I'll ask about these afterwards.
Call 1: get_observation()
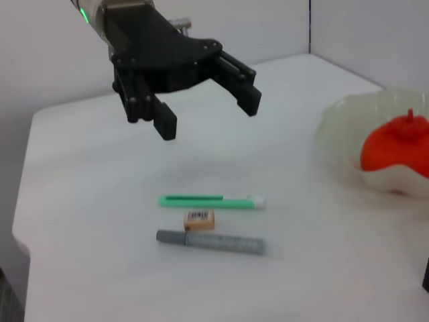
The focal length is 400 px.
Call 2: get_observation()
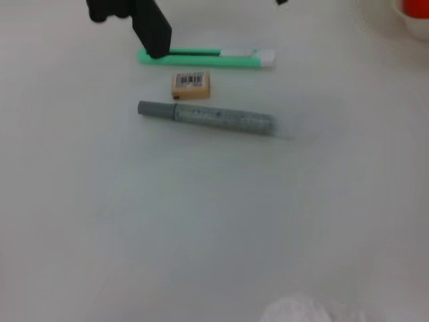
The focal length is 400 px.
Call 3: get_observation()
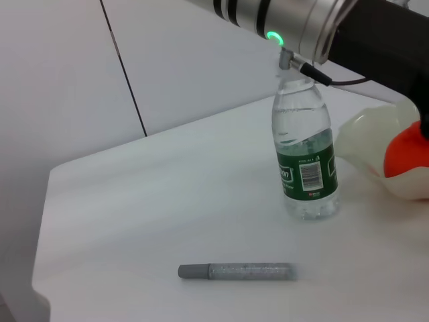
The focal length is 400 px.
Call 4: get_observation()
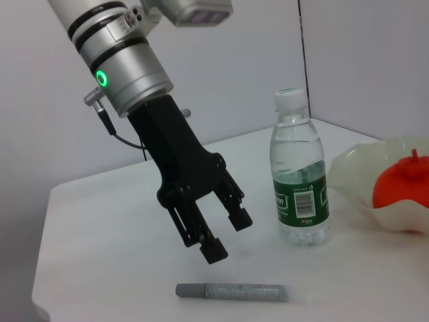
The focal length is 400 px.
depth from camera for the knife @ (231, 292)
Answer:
Around 40.0 cm
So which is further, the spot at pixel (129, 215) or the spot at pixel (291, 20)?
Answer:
The spot at pixel (291, 20)
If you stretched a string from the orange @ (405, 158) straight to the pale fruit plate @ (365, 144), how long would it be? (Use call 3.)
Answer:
Around 9.1 cm
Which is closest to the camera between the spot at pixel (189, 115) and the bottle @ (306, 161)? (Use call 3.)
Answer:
The bottle @ (306, 161)
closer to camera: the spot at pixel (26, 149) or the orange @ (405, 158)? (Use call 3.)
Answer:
The orange @ (405, 158)
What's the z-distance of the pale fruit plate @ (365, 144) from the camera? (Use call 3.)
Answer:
Around 51.8 cm
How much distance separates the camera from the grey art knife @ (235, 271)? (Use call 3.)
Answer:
Around 37.9 cm
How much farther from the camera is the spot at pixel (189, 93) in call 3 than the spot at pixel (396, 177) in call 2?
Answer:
56.7 cm
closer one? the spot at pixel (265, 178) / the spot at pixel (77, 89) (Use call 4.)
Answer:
The spot at pixel (265, 178)
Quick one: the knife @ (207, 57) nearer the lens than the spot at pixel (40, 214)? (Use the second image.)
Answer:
Nope
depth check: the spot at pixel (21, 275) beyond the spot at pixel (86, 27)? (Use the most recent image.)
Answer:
Yep
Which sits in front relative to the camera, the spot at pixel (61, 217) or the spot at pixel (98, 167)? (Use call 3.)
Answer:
The spot at pixel (61, 217)
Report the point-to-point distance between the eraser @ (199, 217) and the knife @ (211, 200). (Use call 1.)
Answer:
Around 4.2 cm
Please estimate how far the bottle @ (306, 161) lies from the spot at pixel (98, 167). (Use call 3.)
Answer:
Around 45.6 cm
